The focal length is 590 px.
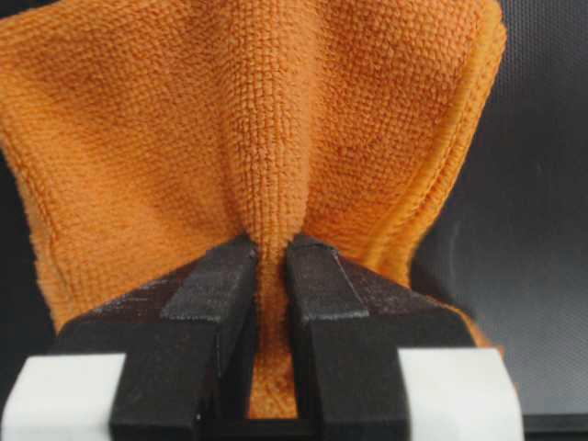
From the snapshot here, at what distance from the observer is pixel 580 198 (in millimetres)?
158

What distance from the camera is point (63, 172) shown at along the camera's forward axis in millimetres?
154

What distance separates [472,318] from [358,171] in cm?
5.3

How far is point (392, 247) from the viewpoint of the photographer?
161 mm

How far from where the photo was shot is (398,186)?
0.16m

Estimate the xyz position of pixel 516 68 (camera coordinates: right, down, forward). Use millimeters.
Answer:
(60, -38, 150)

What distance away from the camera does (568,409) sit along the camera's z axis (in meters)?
0.17

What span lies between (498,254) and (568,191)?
0.082 feet

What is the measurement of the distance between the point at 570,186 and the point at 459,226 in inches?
1.24

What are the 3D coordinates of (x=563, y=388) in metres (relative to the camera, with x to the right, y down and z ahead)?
(0.082, 0.050, 0.170)

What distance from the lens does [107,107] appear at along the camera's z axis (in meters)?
0.15

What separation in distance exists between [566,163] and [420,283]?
0.166 feet

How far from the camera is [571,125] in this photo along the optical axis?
0.15 metres

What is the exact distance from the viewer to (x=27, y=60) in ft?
0.48
